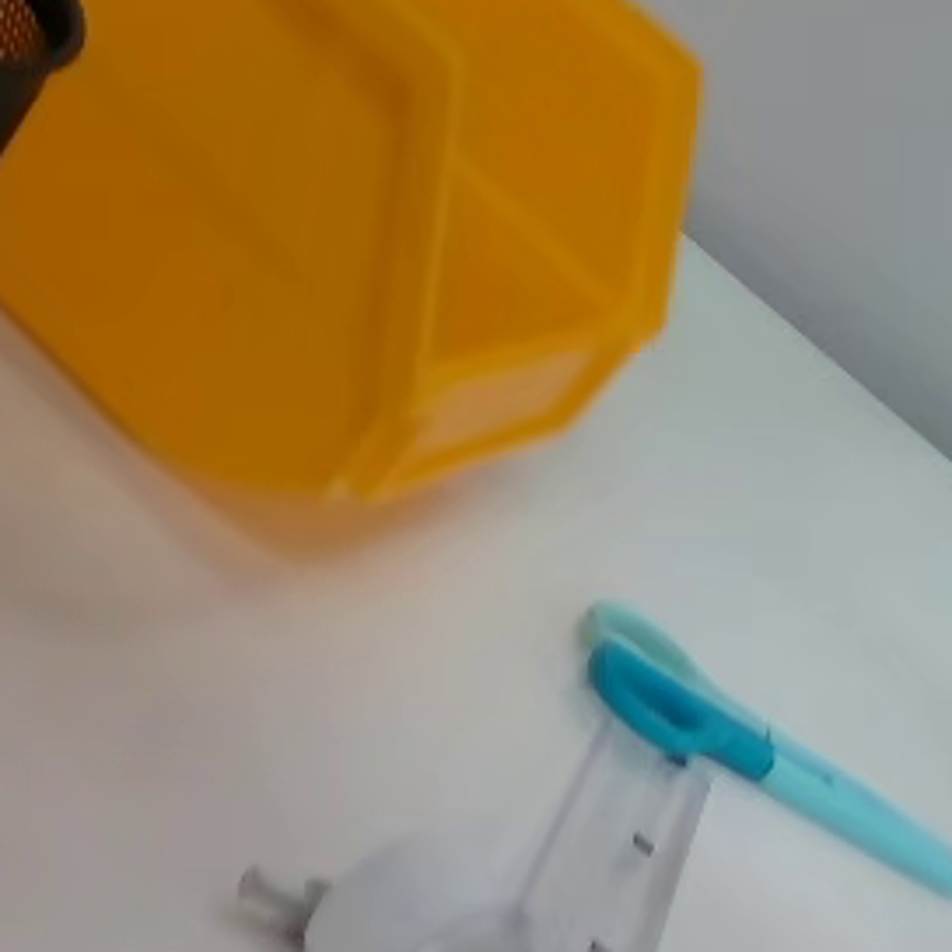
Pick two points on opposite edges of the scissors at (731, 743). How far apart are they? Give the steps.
Actual span ≈ 10.8 cm
Edges: (582, 631), (920, 885)
Span in the image = √((920 − 582)² + (885 − 631)²) = 423 px
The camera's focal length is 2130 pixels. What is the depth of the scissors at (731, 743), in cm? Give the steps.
Distance from the camera = focal length × actual span ÷ span in the image = 2130 × 10.8 ÷ 423 = 54.4 cm
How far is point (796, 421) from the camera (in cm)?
75.6
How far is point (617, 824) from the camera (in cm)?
47.1
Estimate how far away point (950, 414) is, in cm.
88.8
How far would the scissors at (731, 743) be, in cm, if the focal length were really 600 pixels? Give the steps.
Distance from the camera = focal length × actual span ÷ span in the image = 600 × 10.8 ÷ 423 = 15.3 cm
